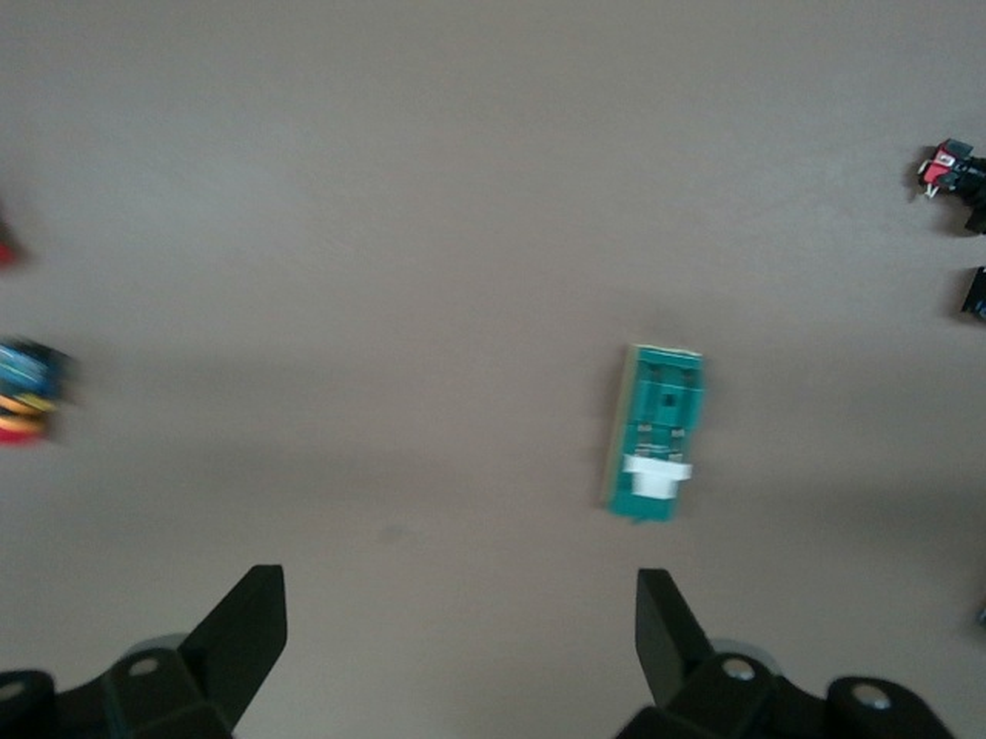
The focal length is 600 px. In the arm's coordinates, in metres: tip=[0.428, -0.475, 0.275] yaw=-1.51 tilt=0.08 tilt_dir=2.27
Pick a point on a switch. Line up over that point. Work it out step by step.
Switch: pixel (653, 433)
Where the gripper would land: (508, 408)
Gap right in the picture ≈ 0.100 m
Gap up in the picture ≈ -0.009 m
Picture right, in the arm's axes = (cos(yaw), sin(yaw)) = (cos(-1.51), sin(-1.51)) = (0.061, -0.998)
Picture up, in the arm's axes = (-sin(yaw), cos(yaw)) = (0.998, 0.061)
Move = gap right * picture right + gap up * picture up = 0.100 * (0.061, -0.998) + (-0.009) * (0.998, 0.061) = (-0.003, -0.100) m
Target = tip + move = (0.428, -0.475) + (-0.003, -0.100) = (0.425, -0.575) m
Distance to move = sqrt((-0.003)^2 + (-0.100)^2) = 0.100 m
Already lined up (within 0.02 m)? 0.100 >= 0.02, so no
